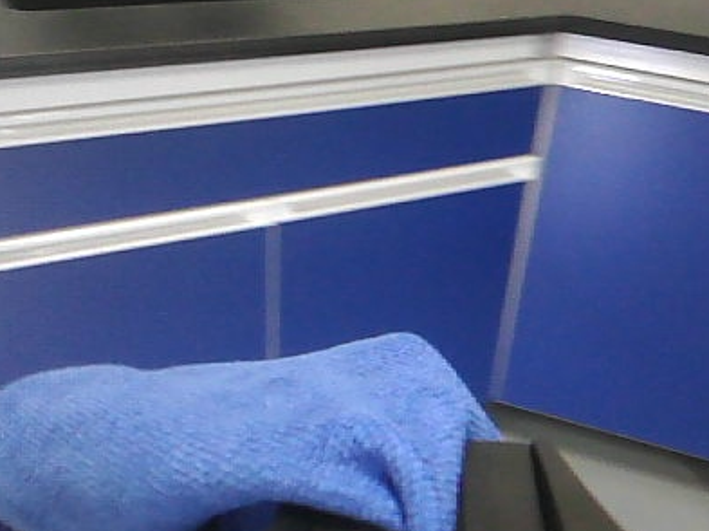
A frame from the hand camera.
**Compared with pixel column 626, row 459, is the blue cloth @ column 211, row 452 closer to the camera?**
Yes

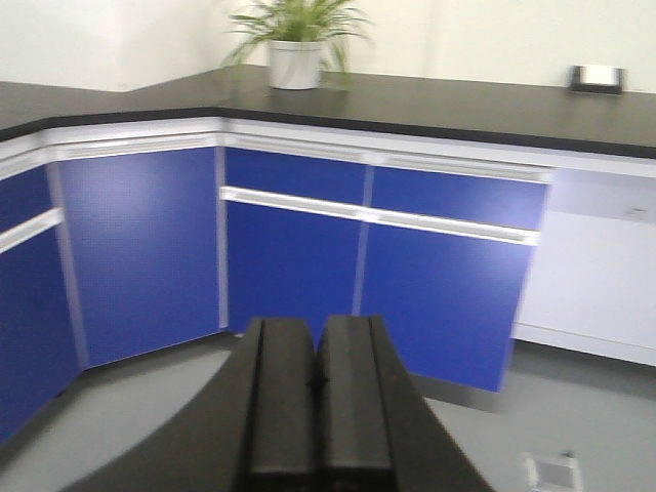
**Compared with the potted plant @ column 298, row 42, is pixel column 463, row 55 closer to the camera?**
No

